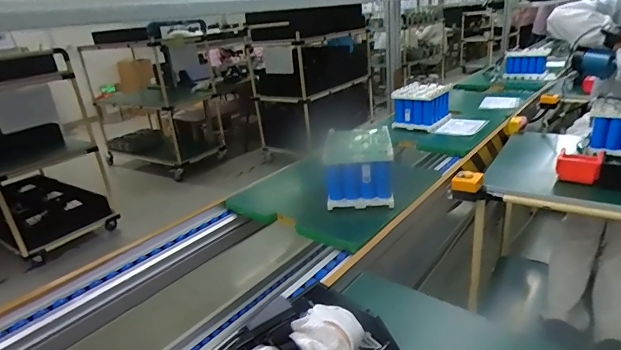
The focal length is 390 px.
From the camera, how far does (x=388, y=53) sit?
1.767 metres

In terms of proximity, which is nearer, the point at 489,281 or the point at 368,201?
the point at 368,201

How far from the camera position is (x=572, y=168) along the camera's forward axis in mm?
1120

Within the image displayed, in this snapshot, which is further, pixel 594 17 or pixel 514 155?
pixel 514 155

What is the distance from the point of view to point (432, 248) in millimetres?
1435

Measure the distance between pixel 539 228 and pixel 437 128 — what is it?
0.953m

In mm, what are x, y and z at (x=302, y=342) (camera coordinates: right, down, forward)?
(-9, 201, 467)

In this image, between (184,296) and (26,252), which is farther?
(26,252)

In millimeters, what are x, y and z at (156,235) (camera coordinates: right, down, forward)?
(-423, 164, 1066)

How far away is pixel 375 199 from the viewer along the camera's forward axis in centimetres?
102.0

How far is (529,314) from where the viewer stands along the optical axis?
1403mm

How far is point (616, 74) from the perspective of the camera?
4.105ft

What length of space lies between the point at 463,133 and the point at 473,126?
0.084 metres

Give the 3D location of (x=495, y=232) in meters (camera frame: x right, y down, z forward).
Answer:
(0.827, 0.259, 1.743)

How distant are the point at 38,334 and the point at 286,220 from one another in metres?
0.603

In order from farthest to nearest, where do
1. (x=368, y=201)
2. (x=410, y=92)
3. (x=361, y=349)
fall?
(x=410, y=92) > (x=368, y=201) > (x=361, y=349)

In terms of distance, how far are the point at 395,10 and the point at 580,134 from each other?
0.917 meters

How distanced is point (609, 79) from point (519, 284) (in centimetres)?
86.2

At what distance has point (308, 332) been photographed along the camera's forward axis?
1.608ft

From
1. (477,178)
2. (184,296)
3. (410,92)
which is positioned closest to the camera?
(477,178)

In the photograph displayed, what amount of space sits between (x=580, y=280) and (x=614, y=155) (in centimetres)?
45.9

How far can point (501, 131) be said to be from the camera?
1530 mm

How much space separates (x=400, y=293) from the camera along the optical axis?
0.835 m
